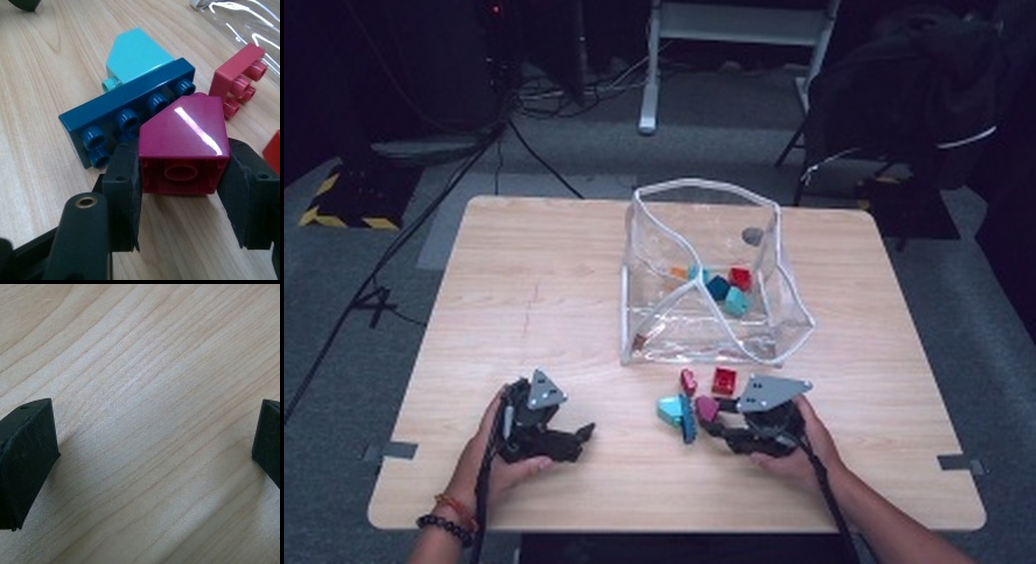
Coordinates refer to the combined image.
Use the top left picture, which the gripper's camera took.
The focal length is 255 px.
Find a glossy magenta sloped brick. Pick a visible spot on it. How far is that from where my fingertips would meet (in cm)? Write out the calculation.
Where the fingertips would meet: at (179, 155), depth ≈ 11.2 cm
Glossy magenta sloped brick: at (183, 145), depth ≈ 7.9 cm
Forward = object depth − fingertip depth = 7.9 − 11.2 = -3.3 cm
Right of the fingertips ≈ -0.1 cm
Down from the fingertips ≈ -0.5 cm
Distance = √(forward² + right² + down²) = √((-3.3)² + (-0.1)² + (-0.5)²) = 3.3 cm
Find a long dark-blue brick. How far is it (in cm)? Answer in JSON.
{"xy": [128, 114], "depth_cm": 10.4}
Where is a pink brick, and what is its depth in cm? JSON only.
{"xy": [238, 75], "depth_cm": 11.6}
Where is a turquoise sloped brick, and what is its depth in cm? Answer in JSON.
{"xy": [138, 55], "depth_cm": 12.0}
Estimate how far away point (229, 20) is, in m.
0.194
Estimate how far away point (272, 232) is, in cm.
7.0
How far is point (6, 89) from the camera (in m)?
0.146
